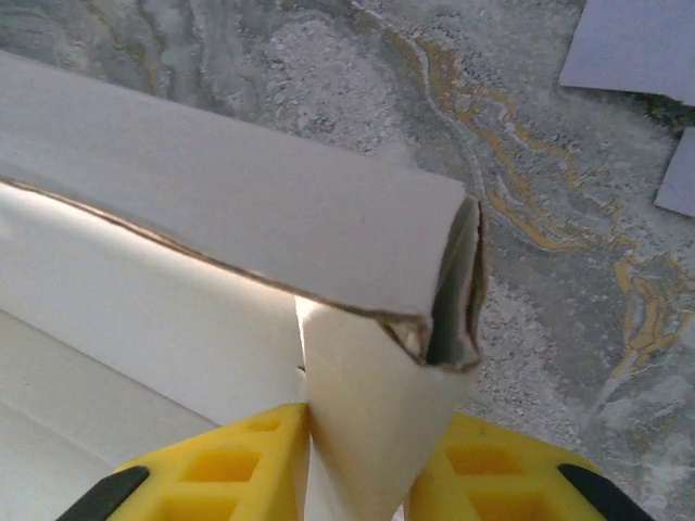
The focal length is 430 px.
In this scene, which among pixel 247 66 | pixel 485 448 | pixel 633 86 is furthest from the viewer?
pixel 247 66

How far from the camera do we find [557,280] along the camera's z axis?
0.13m

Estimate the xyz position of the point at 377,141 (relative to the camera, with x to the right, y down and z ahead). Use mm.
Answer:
(10, -41, 146)

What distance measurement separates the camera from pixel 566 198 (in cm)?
13.2

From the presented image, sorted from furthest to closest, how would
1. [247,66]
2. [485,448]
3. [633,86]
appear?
[247,66], [633,86], [485,448]

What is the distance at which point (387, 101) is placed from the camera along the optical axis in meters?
0.14

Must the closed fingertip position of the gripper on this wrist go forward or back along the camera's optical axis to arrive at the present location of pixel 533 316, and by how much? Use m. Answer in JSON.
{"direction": "forward", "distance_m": 0.040}

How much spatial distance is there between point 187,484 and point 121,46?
0.578ft

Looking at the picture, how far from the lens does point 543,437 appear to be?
5.22 inches

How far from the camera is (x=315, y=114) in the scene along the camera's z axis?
15.1 centimetres

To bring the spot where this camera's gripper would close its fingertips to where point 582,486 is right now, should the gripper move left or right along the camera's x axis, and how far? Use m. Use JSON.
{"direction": "right", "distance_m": 0.031}

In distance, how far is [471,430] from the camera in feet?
0.25

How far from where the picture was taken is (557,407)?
5.18 inches

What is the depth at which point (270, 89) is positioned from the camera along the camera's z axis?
0.15m

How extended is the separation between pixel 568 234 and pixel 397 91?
0.240 ft

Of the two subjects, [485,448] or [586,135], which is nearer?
[485,448]

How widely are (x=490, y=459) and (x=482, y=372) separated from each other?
0.225 ft

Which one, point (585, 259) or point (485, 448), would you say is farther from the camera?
point (585, 259)

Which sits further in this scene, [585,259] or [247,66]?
[247,66]

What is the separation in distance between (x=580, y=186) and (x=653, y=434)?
0.256 feet

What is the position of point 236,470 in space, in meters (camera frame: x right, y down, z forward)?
(-0.020, 0.036, 0.073)

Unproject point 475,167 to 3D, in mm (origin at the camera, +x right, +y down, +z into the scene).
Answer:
(41, -31, 139)

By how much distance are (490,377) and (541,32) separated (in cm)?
11.2

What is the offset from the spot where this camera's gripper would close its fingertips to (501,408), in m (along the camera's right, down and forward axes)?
(0.048, 0.012, 0.042)

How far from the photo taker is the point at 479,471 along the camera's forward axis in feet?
0.23

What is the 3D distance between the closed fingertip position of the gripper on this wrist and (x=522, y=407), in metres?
0.07
